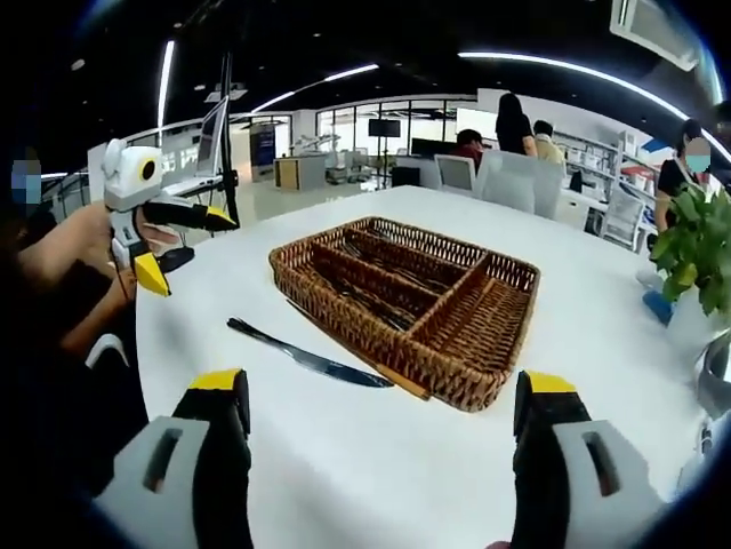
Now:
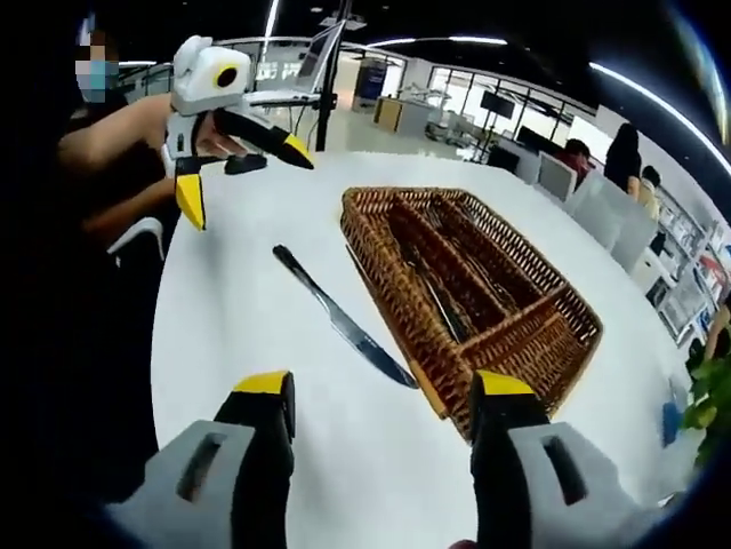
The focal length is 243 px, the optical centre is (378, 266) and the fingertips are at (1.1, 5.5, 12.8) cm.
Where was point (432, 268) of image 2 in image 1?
[364, 289]
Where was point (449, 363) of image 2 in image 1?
[405, 350]
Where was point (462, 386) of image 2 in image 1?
[425, 362]
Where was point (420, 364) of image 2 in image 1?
[386, 364]
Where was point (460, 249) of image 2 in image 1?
[384, 266]
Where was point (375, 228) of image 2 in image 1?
[304, 274]
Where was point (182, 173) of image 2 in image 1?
[137, 254]
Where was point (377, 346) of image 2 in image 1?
[343, 366]
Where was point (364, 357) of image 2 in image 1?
[335, 378]
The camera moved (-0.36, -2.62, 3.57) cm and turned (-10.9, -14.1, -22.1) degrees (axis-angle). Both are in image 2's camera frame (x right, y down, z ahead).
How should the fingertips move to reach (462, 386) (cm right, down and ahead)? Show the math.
Match in image 1: (425, 362)
Lens distortion: too large to triangulate
Depth by eye ≈ 15.9 cm
Right of the camera ≈ 6.3 cm
Down from the camera ≈ 9.0 cm
From the fingertips = (right, down, depth) − fingertips = (6.3, 9.0, 15.9) − (1.1, 5.5, 12.8) = (5.2, 3.5, 3.1) cm
Between the fingers? no
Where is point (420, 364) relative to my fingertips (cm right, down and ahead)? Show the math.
Match in image 1: (386, 364)
Lens distortion: small
With the camera's turn undone = (386, 364) rotated by (10.9, 14.1, 22.1) degrees = (416, 323)
Shift in y = 323 − 364 = -41 px
Pixels from centre = 323 − 266 = 57 px
Depth = (focal length × move down − pixels from centre × move ahead) ÷ shift = (243 × (-2.62) − 57 × 3.57) ÷ (-41) = (-636.66 − 203.49) ÷ (-41) = -840.15 ÷ (-41) = 20.5 cm
Right of the camera ≈ 3.8 cm
Down from the camera ≈ 8.9 cm
From the fingertips = (right, down, depth) − fingertips = (3.8, 8.9, 20.5) − (1.1, 5.5, 12.8) = (2.7, 3.4, 7.7) cm
Between the fingers? no
